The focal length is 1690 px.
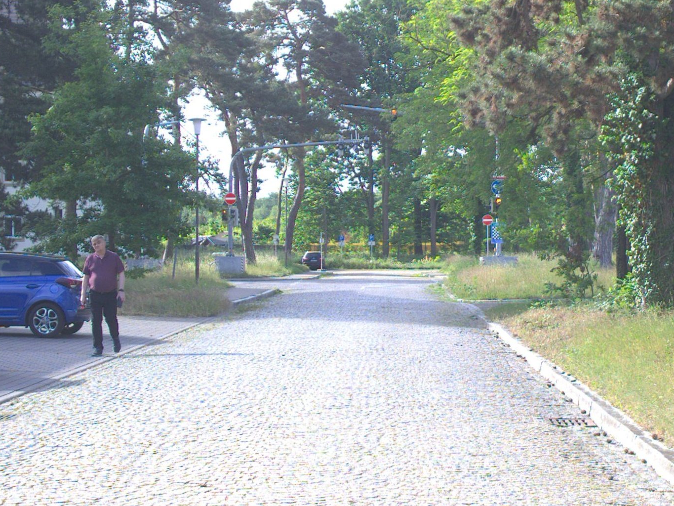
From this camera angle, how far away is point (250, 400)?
17.2 m

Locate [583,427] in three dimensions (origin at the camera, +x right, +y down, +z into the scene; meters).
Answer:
(2.31, 1.63, 15.82)

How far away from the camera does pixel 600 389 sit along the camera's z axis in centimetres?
1799

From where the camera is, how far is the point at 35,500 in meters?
10.5

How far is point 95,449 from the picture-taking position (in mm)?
13118

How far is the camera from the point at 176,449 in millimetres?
13083

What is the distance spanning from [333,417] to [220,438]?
1907mm

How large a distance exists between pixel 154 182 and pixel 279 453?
97.2ft

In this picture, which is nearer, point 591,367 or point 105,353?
point 591,367

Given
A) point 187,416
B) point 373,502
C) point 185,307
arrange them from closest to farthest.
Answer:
point 373,502
point 187,416
point 185,307

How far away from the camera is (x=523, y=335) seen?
94.6 feet

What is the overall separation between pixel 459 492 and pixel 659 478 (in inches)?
76.5

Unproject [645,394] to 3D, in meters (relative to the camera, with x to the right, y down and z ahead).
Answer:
(2.93, 1.34, 16.03)

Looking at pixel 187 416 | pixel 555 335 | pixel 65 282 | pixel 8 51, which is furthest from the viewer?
pixel 8 51

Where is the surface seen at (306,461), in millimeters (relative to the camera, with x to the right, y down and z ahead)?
(-221, 1503, 12294)

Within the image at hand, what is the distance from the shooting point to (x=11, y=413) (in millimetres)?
16941

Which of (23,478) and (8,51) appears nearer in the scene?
(23,478)

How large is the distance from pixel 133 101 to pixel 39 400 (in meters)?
24.9

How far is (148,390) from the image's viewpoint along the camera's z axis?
18.8 metres

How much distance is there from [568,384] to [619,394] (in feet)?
10.2

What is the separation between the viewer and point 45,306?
29870mm

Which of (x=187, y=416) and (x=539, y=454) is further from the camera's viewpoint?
(x=187, y=416)

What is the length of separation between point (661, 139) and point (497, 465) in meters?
15.2
